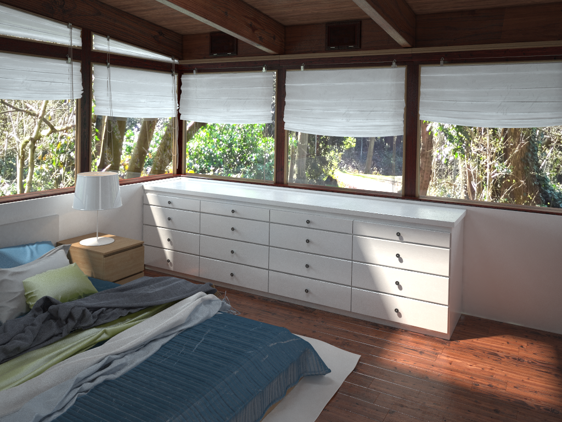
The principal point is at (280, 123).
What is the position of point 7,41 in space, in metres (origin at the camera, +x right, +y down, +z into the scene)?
(-2.20, -0.66, 3.85)

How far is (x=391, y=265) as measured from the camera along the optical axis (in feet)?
12.1

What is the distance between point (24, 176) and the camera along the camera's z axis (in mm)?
4010

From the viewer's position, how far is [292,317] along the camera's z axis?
388cm

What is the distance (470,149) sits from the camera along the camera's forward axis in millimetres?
4093

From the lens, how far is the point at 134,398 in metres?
2.23

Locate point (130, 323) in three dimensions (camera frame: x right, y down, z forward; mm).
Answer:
(-904, 1195, 2873)

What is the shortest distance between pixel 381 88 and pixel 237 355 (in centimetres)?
264

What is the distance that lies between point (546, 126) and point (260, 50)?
2.83 meters

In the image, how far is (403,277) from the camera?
366 cm

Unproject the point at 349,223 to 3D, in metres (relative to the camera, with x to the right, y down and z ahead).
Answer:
(0.55, 0.81, 3.87)

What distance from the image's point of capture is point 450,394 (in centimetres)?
283

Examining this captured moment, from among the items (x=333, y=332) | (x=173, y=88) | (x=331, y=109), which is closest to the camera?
(x=333, y=332)

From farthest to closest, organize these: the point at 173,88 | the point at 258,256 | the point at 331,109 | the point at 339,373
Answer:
the point at 173,88 → the point at 331,109 → the point at 258,256 → the point at 339,373

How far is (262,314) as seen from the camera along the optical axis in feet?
12.9

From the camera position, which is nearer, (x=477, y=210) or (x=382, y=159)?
(x=477, y=210)

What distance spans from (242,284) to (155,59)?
8.43ft

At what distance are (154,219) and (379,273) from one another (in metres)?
2.38

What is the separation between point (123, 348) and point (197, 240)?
211cm

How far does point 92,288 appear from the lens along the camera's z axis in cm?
342

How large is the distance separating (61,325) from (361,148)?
9.46 ft

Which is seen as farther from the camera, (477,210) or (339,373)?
(477,210)

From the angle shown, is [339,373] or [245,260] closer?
[339,373]
